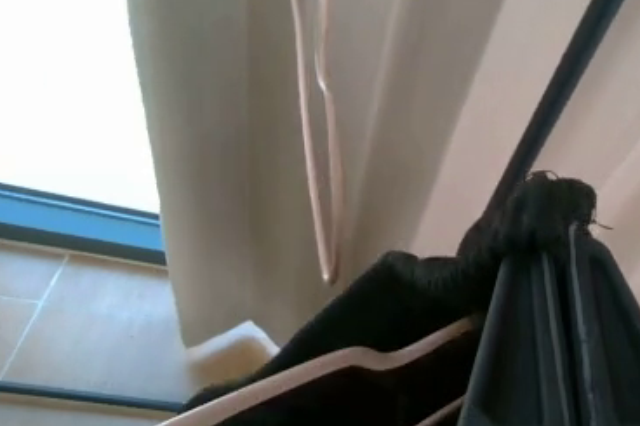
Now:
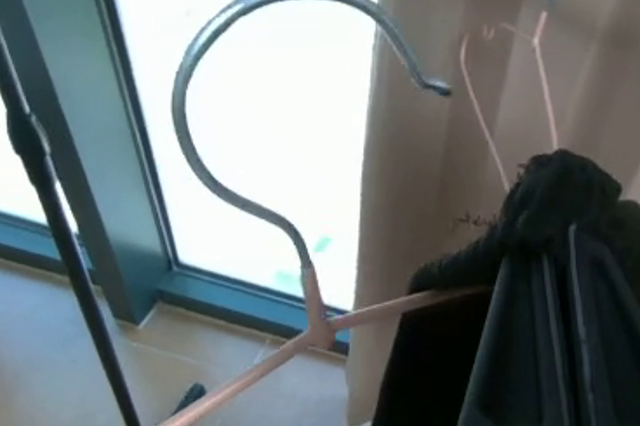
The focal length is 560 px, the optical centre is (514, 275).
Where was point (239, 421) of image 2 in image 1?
[41, 357]
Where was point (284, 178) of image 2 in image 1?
[45, 48]
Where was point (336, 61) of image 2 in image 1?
out of view
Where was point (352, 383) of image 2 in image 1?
[180, 301]
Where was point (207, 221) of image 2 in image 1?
out of view
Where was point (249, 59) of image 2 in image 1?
out of view
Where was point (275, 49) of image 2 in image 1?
out of view
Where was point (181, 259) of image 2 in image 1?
out of view
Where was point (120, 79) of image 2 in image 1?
out of view
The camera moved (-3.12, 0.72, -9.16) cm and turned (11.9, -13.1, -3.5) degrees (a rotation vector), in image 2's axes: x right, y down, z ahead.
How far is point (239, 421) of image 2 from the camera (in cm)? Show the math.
Same point in image 1: (41, 357)
Lens distortion: too large to triangulate
Depth by eye ≈ 127.0 cm
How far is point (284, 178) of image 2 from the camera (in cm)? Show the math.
Same point in image 1: (45, 48)
Lens distortion: too large to triangulate
Depth by eye ≈ 132.7 cm
